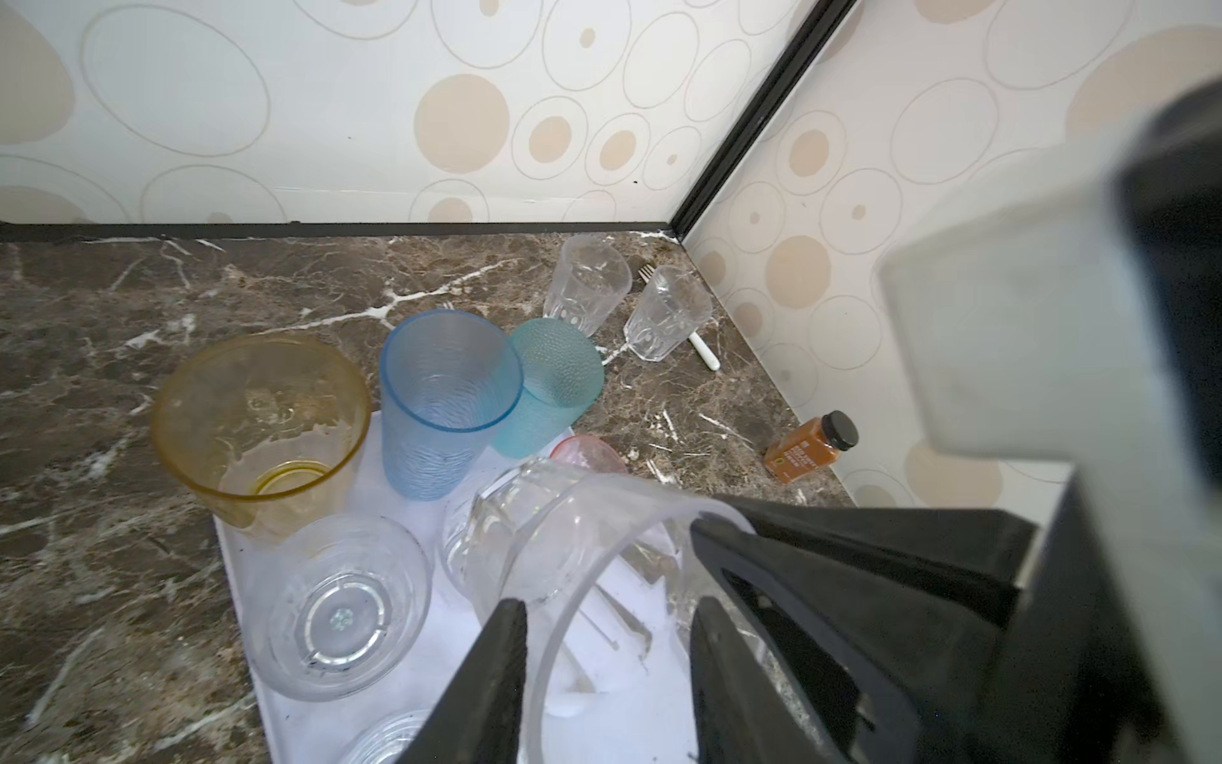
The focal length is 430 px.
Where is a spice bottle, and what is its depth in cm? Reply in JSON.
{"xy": [812, 447], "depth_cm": 49.8}
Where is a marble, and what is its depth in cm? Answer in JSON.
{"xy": [125, 675], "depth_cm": 23.7}
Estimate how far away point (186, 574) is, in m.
0.27
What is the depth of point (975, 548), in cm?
9.0
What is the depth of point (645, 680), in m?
0.15
